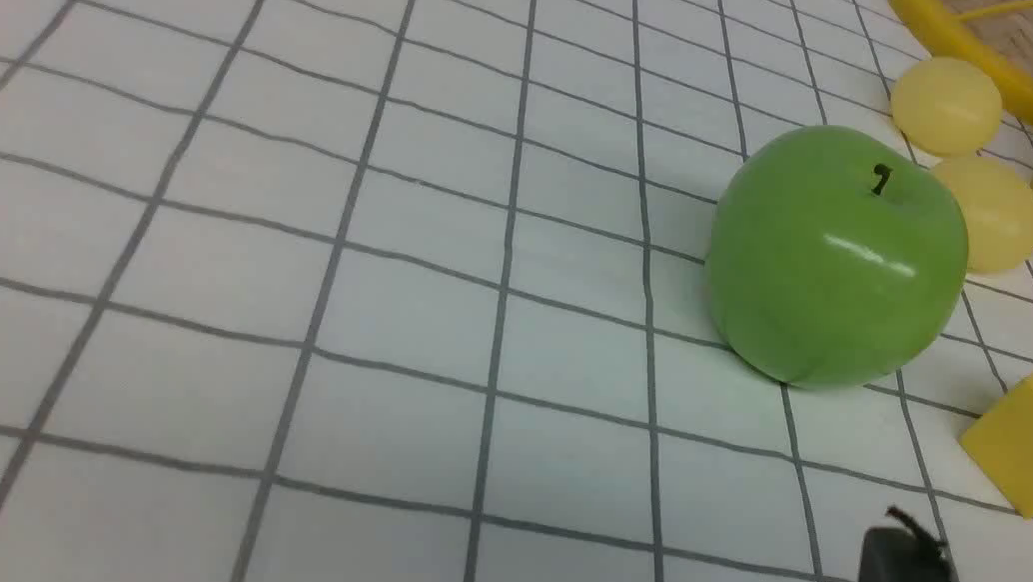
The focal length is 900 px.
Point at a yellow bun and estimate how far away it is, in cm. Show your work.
Position in the image: (946, 104)
Edges: (890, 107), (1002, 107)
Size in pixels = 1002 - 890 = 112 px
True size: about 5.1 cm
Depth = focal length * true size / size in pixels = 900 * 5.1 / 112 = 41.0 cm
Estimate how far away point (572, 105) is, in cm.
35.3
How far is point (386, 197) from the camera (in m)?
0.283
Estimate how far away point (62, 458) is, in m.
0.194
